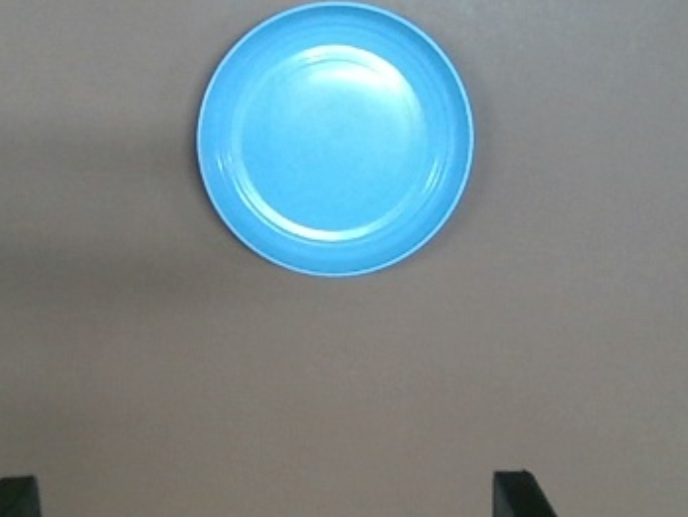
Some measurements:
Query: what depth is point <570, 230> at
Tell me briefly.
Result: Approximately 59.8 centimeters.
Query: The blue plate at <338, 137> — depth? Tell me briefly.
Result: Roughly 56.4 centimeters from the viewpoint.
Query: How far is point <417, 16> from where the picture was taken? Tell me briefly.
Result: 54.7 centimeters from the camera.
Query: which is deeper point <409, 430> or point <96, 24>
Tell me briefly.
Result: Probably point <409, 430>.
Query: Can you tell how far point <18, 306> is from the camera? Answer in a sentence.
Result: The depth is 58.4 centimeters.
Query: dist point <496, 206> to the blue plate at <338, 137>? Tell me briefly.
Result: About 13.3 centimeters, straight-line.
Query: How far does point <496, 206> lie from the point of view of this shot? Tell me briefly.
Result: 58.9 centimeters or so.
